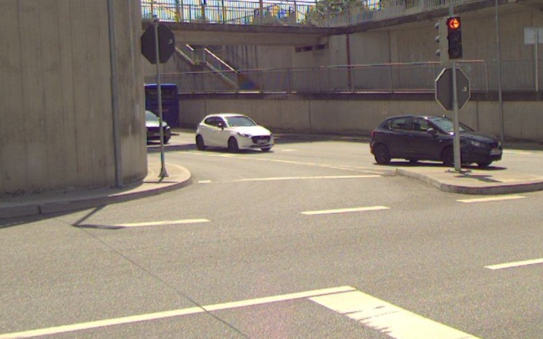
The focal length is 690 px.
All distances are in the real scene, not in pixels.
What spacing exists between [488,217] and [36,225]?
19.3ft

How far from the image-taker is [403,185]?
12.9 m

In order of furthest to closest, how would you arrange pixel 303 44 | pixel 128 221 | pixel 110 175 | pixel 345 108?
pixel 303 44 → pixel 345 108 → pixel 110 175 → pixel 128 221

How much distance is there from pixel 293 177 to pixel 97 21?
5113 millimetres

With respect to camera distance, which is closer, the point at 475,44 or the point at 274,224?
the point at 274,224

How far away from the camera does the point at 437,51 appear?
1529 centimetres

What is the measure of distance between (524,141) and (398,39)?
35.7 ft

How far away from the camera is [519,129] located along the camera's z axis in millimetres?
28397

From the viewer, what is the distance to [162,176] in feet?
48.3

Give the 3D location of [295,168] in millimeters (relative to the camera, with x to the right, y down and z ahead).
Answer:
(606, -34, 17381)

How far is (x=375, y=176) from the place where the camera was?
48.1 feet

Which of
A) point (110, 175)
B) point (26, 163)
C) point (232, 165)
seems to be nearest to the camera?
point (26, 163)

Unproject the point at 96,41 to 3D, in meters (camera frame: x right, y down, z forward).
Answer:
(-3.36, -2.37, 13.07)

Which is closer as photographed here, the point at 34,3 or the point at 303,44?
the point at 34,3

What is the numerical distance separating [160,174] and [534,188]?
7.73 meters

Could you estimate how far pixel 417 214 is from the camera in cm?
960

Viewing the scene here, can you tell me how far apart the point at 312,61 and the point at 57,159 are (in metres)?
27.8

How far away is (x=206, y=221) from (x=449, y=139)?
8.04m

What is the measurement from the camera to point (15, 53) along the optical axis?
10819 millimetres

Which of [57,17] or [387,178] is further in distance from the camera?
[387,178]

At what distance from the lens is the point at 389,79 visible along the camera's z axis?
36.5 meters

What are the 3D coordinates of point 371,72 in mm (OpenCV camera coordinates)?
(5416, -5067, 36782)

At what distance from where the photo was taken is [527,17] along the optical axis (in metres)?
30.3
